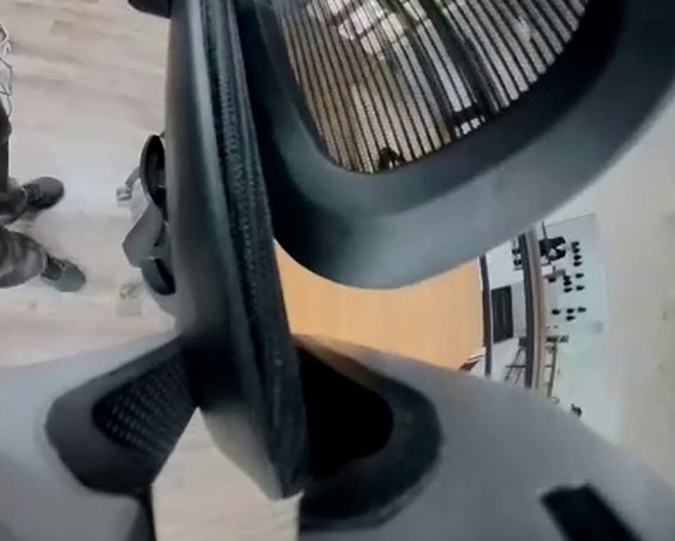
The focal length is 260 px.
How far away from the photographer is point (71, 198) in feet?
1.95

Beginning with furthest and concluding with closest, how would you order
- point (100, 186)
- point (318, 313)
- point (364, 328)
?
1. point (100, 186)
2. point (364, 328)
3. point (318, 313)

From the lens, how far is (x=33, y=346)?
0.51m

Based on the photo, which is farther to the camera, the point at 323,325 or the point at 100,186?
the point at 100,186

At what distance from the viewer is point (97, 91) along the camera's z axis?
60.5cm

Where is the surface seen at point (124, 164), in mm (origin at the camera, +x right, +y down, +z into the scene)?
(-846, -410, 742)

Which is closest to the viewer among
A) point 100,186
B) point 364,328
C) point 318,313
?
point 318,313

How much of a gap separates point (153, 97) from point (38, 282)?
0.97 m

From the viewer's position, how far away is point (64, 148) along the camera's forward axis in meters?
0.55

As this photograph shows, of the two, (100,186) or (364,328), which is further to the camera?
(100,186)

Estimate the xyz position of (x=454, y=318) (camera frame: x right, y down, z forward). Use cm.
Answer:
(38.2, 16.2, 88.9)

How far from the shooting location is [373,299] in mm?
564

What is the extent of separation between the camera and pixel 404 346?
2.141 ft

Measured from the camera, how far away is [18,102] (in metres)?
0.35

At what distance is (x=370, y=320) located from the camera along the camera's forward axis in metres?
0.56

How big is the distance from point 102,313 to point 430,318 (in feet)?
3.55

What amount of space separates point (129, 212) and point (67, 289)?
1.272ft

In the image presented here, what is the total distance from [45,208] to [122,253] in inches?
14.01

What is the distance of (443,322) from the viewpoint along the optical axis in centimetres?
82.4

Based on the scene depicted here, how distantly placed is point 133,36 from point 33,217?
107.4cm

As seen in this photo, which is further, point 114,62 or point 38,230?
point 114,62

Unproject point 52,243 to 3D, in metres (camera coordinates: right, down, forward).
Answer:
(-0.983, -0.037, 0.554)

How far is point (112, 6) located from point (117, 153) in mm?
988
